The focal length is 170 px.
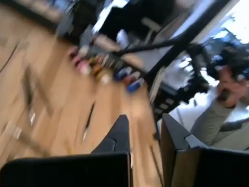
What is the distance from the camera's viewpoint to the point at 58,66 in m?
0.505

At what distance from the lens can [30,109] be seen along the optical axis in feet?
1.204

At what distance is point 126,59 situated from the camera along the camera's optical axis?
76.8cm

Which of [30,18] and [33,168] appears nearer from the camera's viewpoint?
[33,168]

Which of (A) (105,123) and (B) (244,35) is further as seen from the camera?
(B) (244,35)

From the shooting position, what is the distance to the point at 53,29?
59.1cm

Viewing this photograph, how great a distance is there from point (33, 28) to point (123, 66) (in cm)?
34.9

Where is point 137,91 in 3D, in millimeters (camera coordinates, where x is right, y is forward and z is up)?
(51, 673, 7)

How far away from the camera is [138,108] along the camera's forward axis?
23.67 inches

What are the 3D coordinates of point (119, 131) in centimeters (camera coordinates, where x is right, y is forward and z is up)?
(-0.2, 8.3, -1.9)

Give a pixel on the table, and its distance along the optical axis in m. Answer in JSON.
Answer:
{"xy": [69, 98], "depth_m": 0.450}

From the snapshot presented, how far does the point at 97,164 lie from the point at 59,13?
2.628ft

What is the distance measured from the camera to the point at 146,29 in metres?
1.961

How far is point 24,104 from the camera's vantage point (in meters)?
0.368

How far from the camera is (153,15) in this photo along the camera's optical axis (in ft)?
6.145

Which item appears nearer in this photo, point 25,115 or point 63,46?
point 25,115

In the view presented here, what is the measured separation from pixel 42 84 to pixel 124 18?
1.703 meters

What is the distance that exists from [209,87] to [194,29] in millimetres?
303
